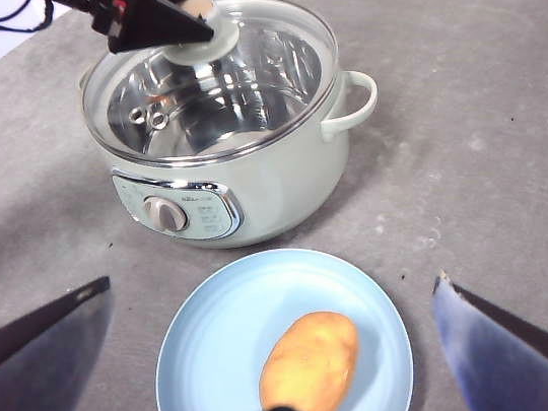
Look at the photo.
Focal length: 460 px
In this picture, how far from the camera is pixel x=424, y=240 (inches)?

17.0 in.

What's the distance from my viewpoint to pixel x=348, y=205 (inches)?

18.6 in.

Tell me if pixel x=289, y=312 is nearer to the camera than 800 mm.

Yes.

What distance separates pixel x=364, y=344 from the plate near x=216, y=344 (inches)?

4.9 in.

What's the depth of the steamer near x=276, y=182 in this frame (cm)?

38.5 cm.

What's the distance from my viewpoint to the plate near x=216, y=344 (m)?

0.396 m.

